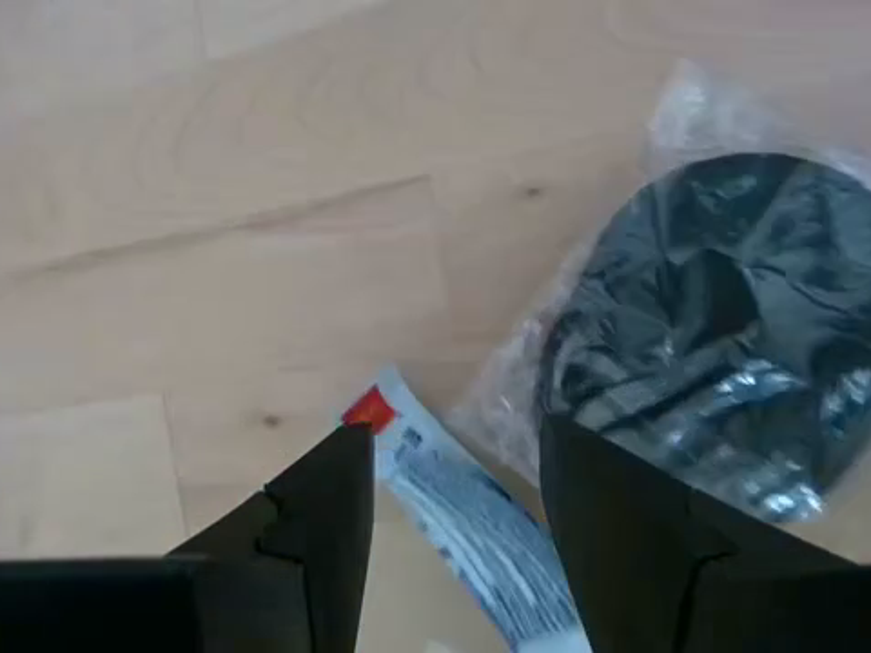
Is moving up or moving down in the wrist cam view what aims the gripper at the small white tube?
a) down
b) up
a
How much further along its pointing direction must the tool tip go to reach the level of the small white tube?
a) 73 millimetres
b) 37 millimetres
b
